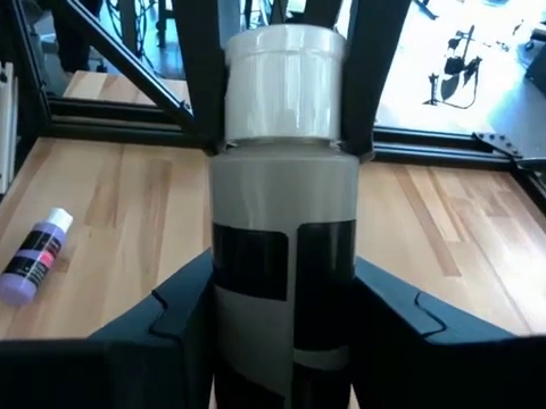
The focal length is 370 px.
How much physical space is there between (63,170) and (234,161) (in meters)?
0.46

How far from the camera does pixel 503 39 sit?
3.64 metres

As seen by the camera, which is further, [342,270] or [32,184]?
[32,184]

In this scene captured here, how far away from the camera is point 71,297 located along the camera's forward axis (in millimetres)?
342

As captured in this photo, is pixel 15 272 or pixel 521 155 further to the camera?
pixel 521 155

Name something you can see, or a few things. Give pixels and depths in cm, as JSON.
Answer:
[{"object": "pale grey paint bottle", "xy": [283, 228], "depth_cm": 7.1}]

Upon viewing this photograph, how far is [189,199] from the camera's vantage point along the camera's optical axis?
45.7cm

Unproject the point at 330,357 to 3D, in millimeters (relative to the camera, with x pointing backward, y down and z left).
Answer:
(-78, 32, -12)

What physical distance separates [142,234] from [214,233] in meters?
0.35

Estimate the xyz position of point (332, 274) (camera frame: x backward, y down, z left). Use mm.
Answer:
(-76, 14, -12)

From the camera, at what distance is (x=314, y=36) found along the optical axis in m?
0.07

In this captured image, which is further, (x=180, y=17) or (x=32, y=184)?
(x=32, y=184)

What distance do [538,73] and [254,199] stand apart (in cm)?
381.6

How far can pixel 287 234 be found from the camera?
72mm

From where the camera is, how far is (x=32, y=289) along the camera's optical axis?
31.9cm

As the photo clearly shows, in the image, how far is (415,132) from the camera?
2.046 feet

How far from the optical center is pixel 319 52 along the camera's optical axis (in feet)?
0.24

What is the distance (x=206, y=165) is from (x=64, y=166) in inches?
7.17
